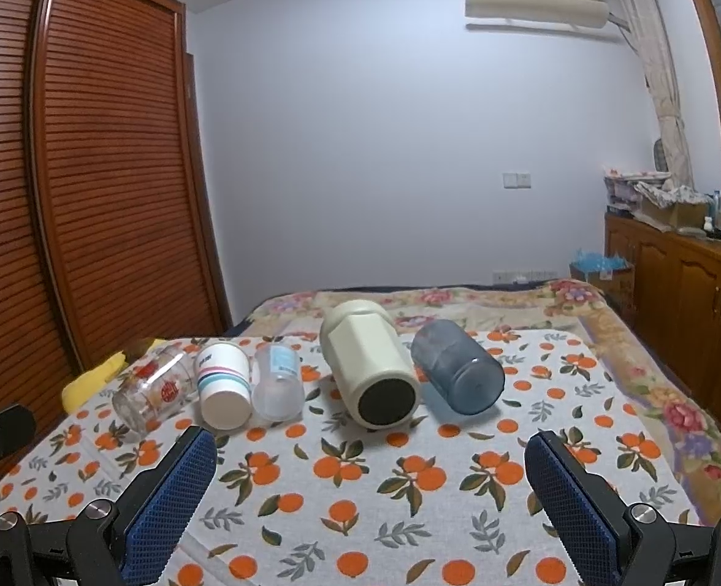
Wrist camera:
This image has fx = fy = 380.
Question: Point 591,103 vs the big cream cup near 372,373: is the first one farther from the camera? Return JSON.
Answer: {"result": true}

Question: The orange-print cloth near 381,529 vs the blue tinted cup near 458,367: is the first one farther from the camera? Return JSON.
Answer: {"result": false}

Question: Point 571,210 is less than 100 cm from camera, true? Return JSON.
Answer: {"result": false}

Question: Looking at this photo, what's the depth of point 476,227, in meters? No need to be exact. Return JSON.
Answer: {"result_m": 2.17}

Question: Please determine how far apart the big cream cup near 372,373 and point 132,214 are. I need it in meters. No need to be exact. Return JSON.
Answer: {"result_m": 1.06}

